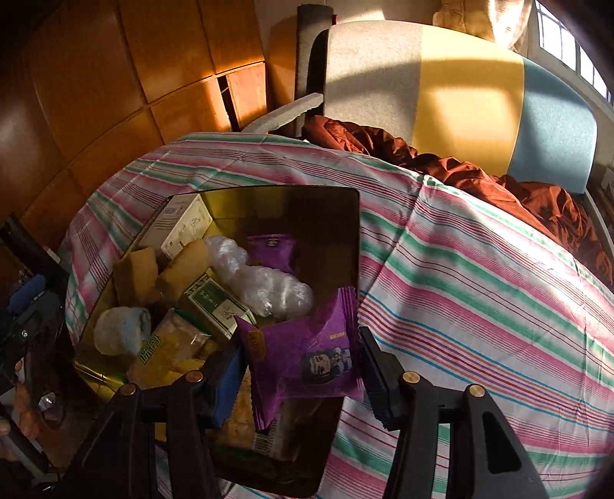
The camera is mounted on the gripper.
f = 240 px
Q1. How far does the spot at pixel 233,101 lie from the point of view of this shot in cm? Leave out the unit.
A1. 90.7

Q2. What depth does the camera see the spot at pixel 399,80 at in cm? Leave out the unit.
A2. 57.1

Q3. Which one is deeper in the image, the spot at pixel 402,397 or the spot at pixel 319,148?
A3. spot at pixel 319,148

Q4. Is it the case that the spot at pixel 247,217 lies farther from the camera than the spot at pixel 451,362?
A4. Yes.

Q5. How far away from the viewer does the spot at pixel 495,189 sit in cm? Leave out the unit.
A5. 27.6

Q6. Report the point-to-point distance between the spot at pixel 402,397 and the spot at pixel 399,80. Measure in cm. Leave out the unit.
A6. 91.0

